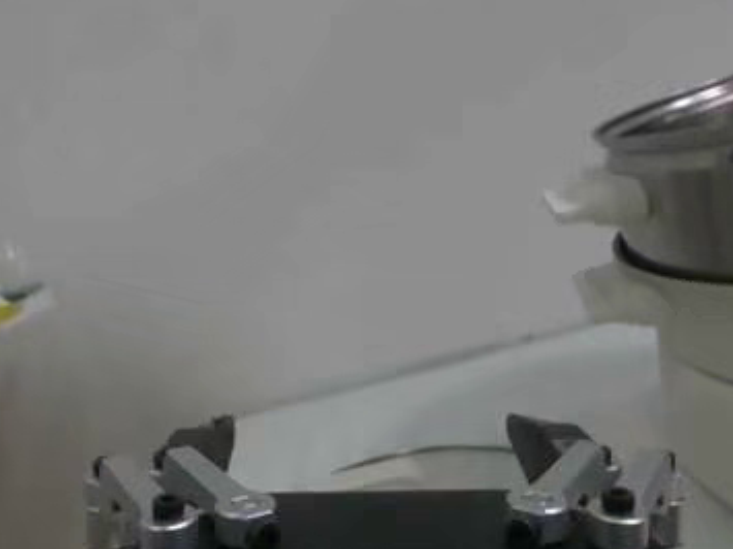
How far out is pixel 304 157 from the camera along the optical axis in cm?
69.0

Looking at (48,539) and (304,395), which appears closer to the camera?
(304,395)

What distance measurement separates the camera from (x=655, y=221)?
1.155ft

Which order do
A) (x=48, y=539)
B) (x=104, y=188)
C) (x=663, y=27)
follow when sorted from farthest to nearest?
(x=48, y=539)
(x=104, y=188)
(x=663, y=27)

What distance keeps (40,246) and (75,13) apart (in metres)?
0.25

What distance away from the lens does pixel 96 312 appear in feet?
2.44

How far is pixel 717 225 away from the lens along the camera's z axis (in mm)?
315

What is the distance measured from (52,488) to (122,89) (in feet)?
1.58

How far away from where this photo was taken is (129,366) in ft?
2.49

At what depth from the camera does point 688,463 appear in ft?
1.35

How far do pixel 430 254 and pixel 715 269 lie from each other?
39.5cm

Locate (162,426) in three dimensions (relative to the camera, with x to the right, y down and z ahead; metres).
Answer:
(-0.237, 0.175, 0.773)

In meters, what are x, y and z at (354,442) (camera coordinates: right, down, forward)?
(-0.012, 0.151, 0.612)

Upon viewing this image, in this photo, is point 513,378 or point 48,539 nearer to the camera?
point 513,378

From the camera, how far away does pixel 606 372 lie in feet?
1.98

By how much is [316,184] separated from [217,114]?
0.12 meters

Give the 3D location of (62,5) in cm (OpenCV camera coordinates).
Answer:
(-30.5, -27.0, 66.2)

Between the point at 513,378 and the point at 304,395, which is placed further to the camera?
the point at 304,395

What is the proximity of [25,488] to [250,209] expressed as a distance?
45.1cm

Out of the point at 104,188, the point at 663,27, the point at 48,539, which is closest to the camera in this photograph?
the point at 663,27

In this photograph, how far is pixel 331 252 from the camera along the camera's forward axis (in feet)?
2.34

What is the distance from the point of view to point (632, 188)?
1.161ft

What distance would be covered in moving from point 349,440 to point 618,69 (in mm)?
432
